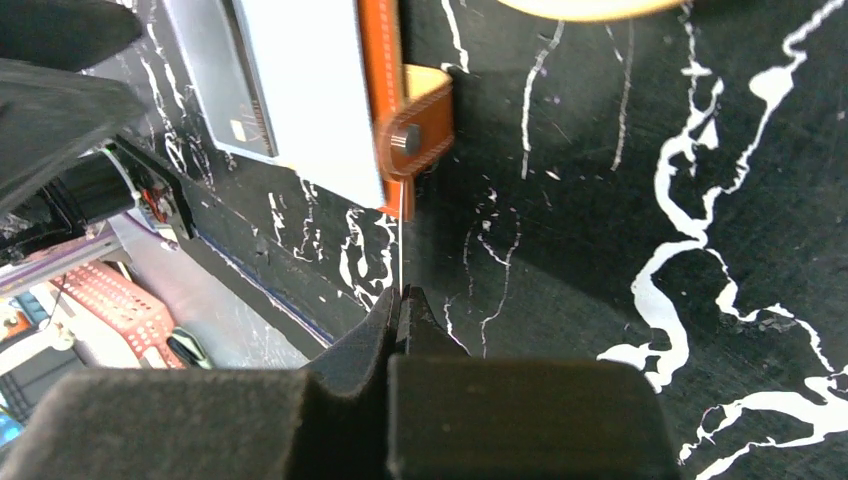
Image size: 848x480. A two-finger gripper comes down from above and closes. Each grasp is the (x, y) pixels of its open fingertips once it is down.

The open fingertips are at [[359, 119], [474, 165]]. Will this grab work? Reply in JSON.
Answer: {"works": true}

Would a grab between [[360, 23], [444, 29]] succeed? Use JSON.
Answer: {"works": false, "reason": "misses"}

